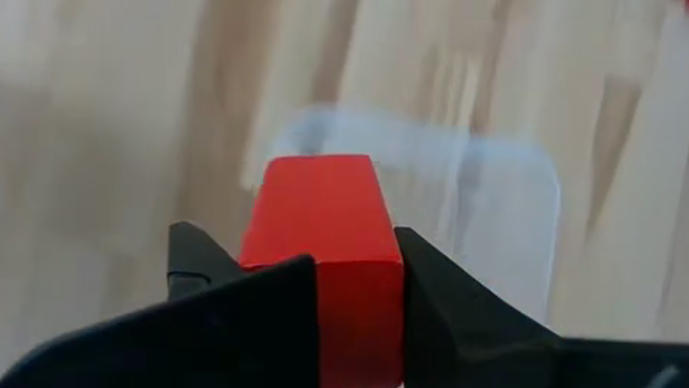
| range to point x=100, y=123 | 24.7 centimeters |
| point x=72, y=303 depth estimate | 24.9 centimeters |
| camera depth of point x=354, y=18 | 27.8 centimeters |
